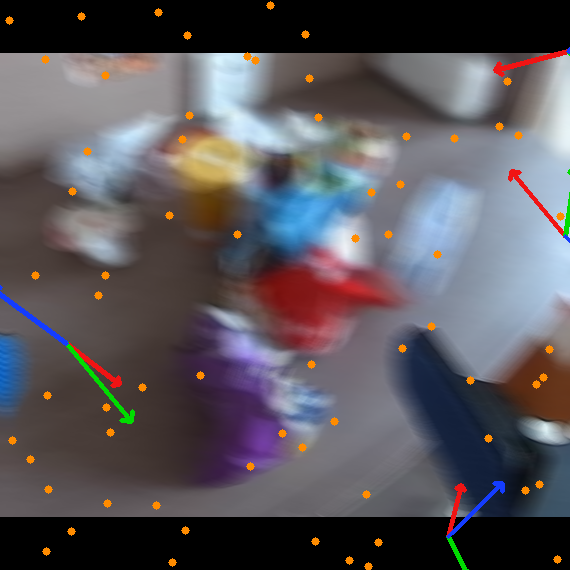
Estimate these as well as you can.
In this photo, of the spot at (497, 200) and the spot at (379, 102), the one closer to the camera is the spot at (497, 200).
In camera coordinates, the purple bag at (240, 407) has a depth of 27.3 cm.
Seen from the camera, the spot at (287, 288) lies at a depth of 33.9 cm.
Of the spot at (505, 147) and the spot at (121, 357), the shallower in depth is the spot at (121, 357).
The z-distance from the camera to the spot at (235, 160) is 35.6 cm.
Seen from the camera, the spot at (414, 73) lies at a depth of 60.1 cm.
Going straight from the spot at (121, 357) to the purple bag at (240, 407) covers 11.6 cm.
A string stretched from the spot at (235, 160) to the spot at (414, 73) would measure 38.8 cm.
